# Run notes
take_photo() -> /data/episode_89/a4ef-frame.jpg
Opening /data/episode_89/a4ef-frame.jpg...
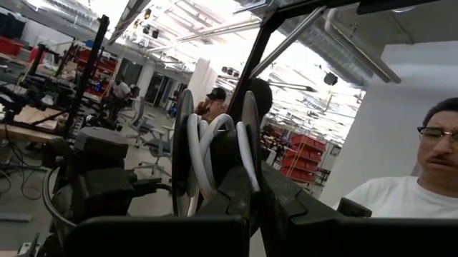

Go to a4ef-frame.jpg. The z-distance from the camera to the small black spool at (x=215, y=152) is 0.11 m.
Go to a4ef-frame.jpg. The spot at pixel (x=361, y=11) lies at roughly 0.52 m from the camera.
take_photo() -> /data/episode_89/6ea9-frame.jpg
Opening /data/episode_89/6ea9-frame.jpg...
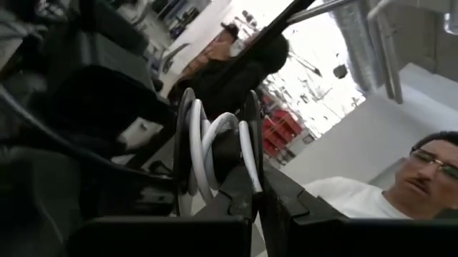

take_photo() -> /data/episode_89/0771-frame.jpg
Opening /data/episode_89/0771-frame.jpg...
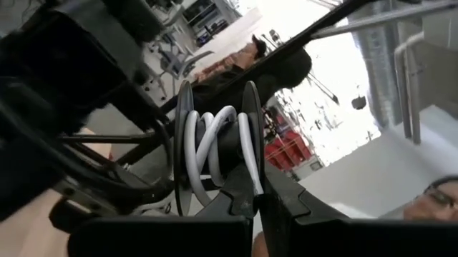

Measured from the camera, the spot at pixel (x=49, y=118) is 0.14 m away.
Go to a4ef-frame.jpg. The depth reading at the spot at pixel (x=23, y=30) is 4.01 m.
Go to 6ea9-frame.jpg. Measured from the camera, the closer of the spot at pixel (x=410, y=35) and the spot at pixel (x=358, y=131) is the spot at pixel (x=410, y=35).
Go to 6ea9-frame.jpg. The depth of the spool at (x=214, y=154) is 0.11 m.
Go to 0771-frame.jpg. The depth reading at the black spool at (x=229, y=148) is 0.11 m.
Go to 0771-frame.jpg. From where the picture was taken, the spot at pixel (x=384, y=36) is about 2.55 m away.
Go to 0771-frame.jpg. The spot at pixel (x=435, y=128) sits 2.65 m from the camera.
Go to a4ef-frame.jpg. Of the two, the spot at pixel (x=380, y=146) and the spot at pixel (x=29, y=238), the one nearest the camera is the spot at pixel (x=29, y=238).
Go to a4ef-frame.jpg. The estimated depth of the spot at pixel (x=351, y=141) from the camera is 3.11 m.
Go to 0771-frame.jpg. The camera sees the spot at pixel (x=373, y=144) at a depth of 3.01 m.
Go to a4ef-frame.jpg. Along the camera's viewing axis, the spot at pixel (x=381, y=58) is 3.05 m out.
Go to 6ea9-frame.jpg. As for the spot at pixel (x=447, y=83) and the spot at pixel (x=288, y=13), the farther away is the spot at pixel (x=447, y=83).
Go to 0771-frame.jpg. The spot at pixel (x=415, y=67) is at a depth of 2.10 m.
